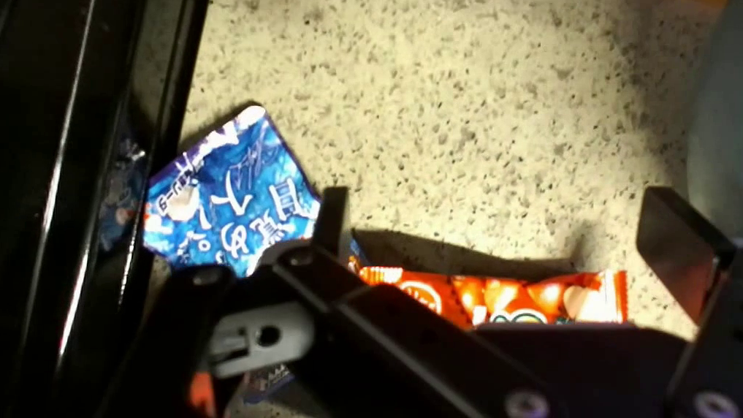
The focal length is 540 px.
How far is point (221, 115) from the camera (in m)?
0.26
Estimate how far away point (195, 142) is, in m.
0.26
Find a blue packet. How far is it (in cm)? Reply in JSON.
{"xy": [234, 203], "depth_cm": 25.3}
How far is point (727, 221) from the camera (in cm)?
17.0
